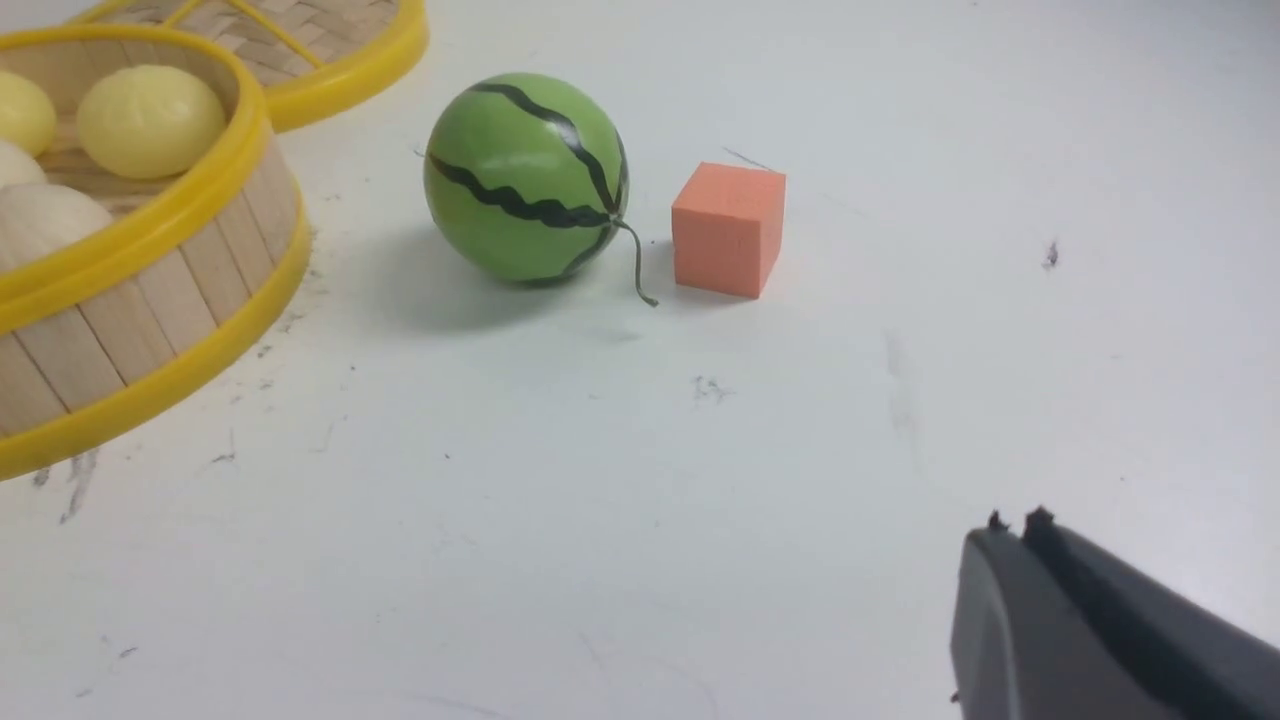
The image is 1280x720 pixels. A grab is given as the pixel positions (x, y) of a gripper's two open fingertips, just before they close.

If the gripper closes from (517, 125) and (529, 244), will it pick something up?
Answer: Yes

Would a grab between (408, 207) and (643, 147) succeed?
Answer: Yes

